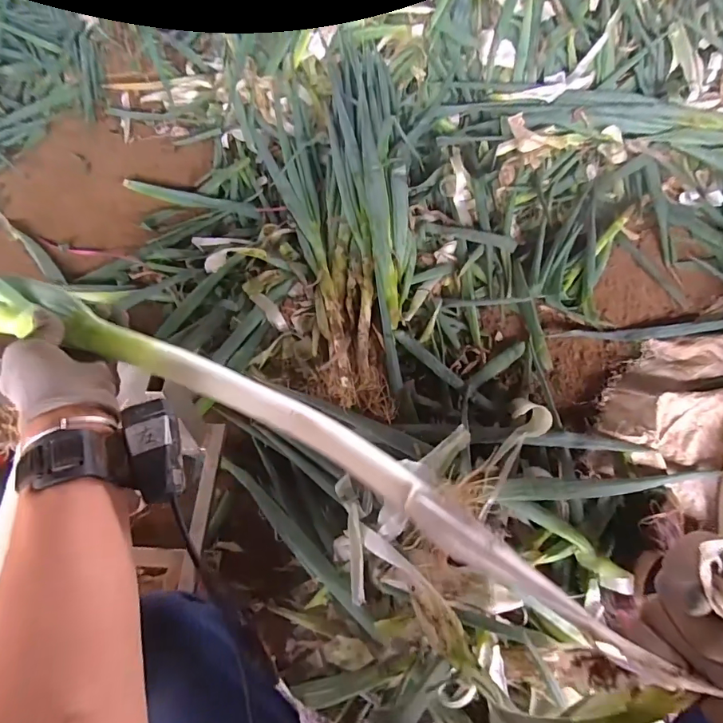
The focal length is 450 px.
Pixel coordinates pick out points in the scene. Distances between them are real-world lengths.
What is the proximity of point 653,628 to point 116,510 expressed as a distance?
320mm

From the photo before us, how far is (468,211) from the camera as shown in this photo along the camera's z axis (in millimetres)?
1169

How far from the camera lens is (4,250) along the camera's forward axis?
1050 millimetres

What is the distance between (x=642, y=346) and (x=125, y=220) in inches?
51.02

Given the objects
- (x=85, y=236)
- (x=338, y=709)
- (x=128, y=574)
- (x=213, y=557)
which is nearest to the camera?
(x=128, y=574)

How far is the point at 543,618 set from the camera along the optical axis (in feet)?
2.14

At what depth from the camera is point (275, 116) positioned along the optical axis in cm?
126.0

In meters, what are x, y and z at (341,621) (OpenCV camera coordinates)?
(-0.031, 0.391, 0.673)

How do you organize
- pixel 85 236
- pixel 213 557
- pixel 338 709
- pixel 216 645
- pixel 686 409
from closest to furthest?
pixel 216 645, pixel 338 709, pixel 213 557, pixel 686 409, pixel 85 236

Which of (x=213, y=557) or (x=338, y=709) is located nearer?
(x=338, y=709)

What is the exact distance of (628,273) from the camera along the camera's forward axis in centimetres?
112.7

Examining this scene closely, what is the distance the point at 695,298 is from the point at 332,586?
1.08 meters

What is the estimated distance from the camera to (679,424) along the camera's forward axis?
0.88m

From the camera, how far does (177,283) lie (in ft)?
3.32

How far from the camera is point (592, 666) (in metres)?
0.25

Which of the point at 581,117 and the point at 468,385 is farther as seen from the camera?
the point at 581,117

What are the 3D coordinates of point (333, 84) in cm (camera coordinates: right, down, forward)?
(-7.7, -77.7, 125.5)

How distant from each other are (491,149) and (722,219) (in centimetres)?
65.6

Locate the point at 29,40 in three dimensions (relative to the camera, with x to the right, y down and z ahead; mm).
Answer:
(-1015, -981, 1367)

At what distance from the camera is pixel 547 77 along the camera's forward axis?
1217 millimetres

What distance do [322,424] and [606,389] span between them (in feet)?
2.64

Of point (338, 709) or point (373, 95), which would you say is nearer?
point (338, 709)

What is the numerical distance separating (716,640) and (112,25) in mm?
1928
